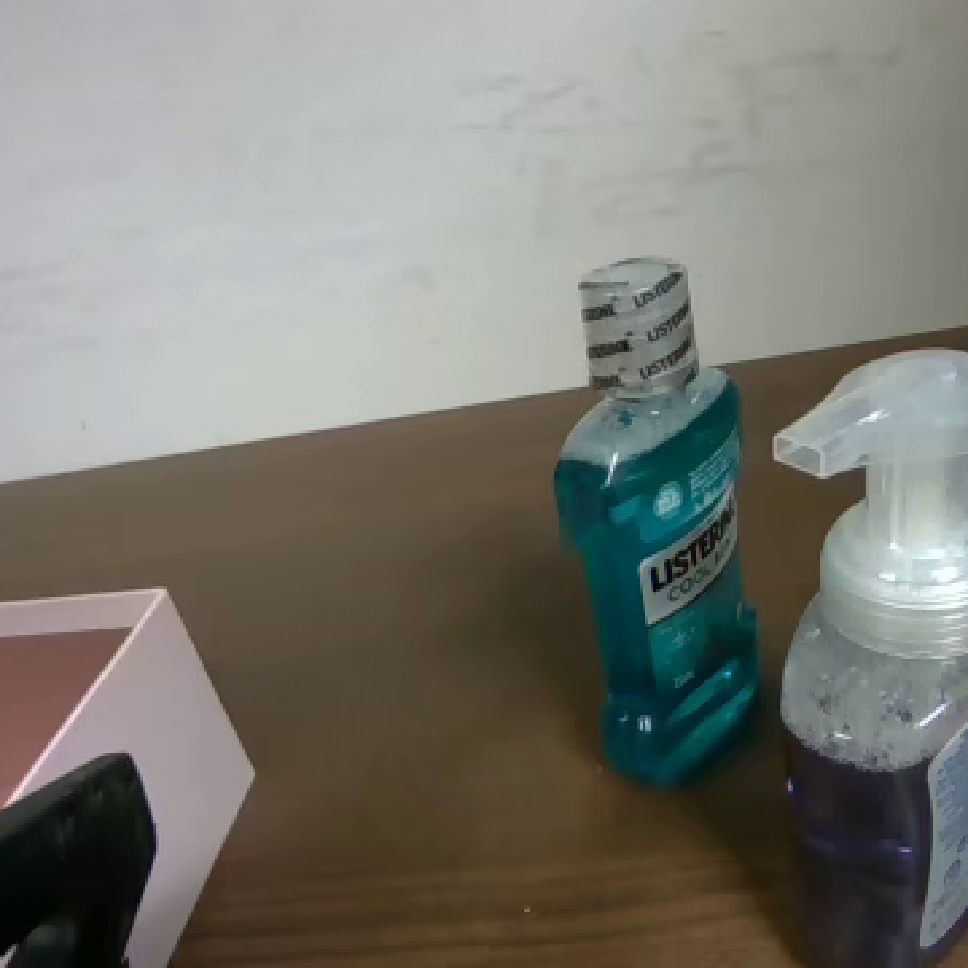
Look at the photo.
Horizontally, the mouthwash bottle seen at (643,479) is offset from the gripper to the right.
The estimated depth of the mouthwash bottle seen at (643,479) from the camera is two hundred fifty-one millimetres.
